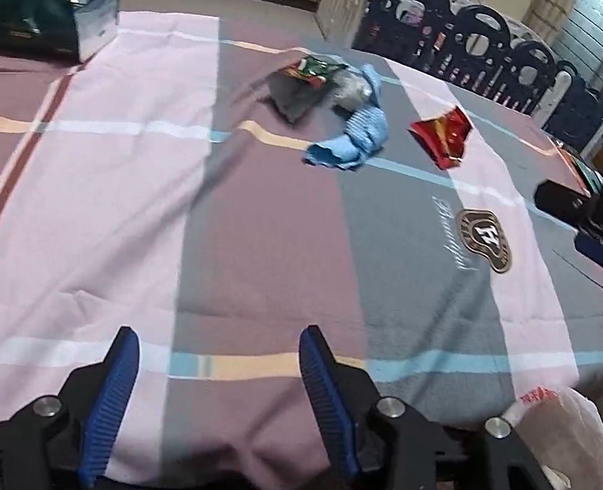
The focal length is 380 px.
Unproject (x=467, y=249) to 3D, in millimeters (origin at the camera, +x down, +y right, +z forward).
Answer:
(4, 161, 339)

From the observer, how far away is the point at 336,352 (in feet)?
0.750

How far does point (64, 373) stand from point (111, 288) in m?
0.058

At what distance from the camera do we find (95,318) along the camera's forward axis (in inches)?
7.21

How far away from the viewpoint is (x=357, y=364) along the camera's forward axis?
229mm

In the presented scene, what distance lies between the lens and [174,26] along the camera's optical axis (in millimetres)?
420

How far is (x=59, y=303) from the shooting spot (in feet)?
0.565

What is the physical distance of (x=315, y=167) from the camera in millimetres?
328

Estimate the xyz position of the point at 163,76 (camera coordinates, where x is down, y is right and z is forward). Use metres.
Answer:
(-0.174, -0.133, 0.340)

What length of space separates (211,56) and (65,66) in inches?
6.64

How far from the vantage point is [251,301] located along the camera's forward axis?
23.0cm

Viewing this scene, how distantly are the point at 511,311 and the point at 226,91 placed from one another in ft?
1.150

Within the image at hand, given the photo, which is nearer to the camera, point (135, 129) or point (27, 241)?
point (27, 241)

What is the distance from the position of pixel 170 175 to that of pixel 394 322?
195 mm

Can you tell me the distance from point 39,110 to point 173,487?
0.319 meters

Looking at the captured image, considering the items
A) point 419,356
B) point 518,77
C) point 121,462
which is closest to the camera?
point 121,462

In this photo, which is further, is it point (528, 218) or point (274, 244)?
point (528, 218)

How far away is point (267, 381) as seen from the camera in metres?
0.199

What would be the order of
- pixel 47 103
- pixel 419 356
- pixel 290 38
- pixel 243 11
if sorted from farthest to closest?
pixel 243 11 > pixel 290 38 > pixel 47 103 > pixel 419 356

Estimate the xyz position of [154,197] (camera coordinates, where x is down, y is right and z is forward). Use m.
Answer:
(-0.034, -0.102, 0.247)

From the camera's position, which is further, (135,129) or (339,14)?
(339,14)

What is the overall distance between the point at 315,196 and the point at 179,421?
200 mm

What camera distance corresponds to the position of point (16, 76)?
0.276m
